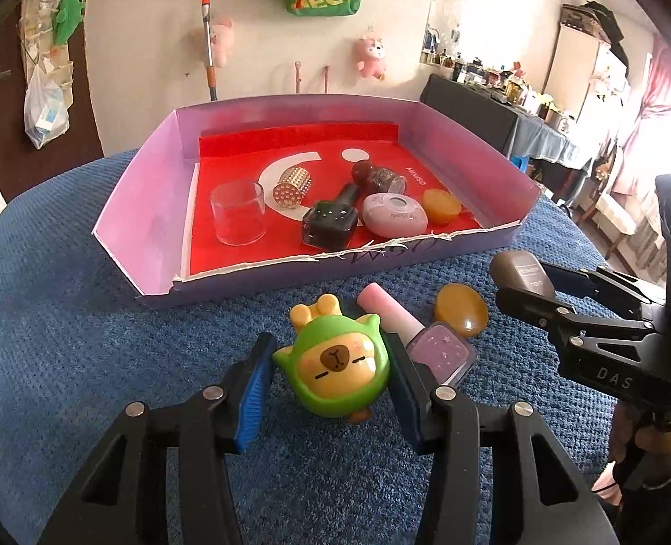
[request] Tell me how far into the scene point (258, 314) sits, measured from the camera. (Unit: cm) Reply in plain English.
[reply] Along the camera's viewing axis, point (258, 314) is 15.5 cm out.
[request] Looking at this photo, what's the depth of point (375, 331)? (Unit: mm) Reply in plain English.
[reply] The estimated depth of point (375, 331) from the camera is 103 mm.
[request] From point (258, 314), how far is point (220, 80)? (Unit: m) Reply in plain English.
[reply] Measured in 3D, the distance from point (258, 314) to point (220, 80) is 1.298 m.
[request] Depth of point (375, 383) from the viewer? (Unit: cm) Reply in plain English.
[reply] Along the camera's viewing axis, point (375, 383) is 9.2 cm out.
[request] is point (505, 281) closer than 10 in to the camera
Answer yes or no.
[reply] Yes.
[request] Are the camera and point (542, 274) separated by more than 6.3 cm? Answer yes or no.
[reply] Yes.
